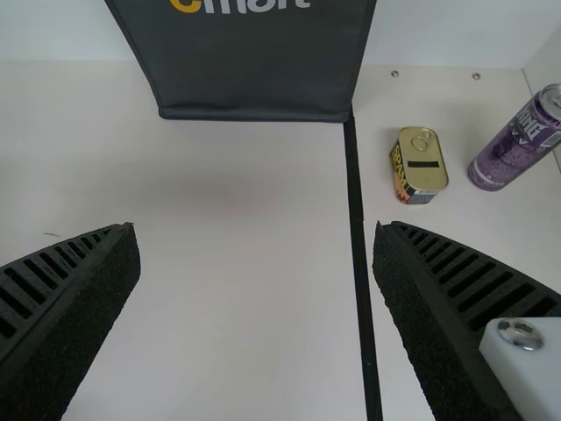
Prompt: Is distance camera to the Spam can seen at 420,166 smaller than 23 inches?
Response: Yes

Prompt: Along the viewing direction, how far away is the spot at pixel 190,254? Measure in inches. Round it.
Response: 18

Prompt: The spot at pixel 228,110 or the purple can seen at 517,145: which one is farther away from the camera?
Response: spot at pixel 228,110

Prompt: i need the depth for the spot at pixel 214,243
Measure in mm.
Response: 453

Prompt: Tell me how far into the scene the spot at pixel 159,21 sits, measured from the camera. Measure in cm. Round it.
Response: 39

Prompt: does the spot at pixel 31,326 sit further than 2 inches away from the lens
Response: Yes

